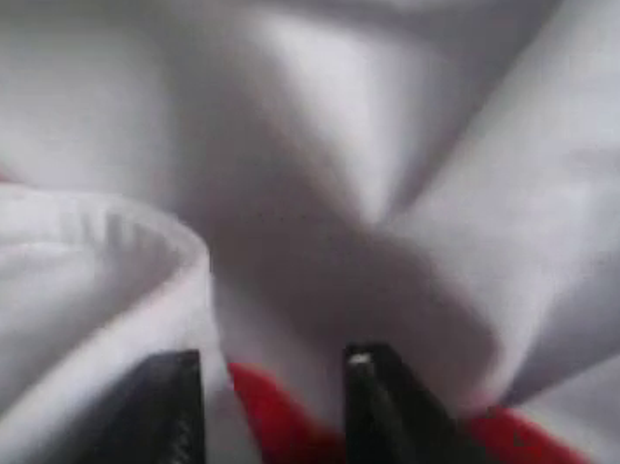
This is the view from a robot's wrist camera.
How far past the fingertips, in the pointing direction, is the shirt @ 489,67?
Estimated 33 millimeters.
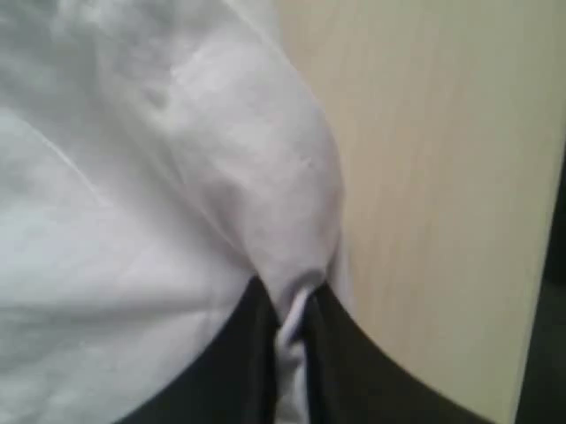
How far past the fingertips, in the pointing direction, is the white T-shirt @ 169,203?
Estimated 19 millimeters.
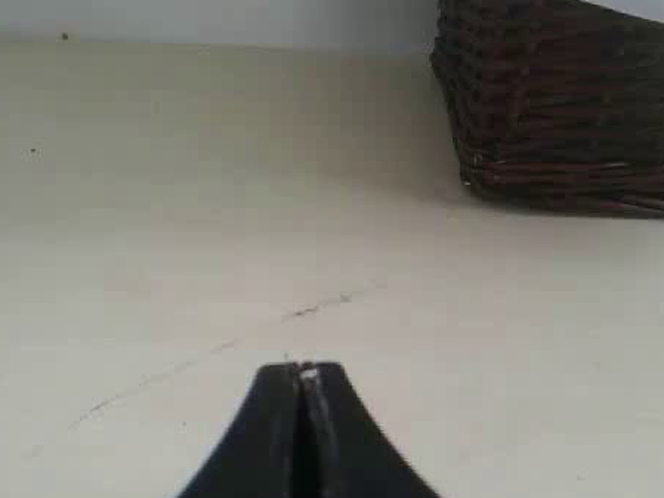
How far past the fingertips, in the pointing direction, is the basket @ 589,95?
Estimated 320 millimeters.
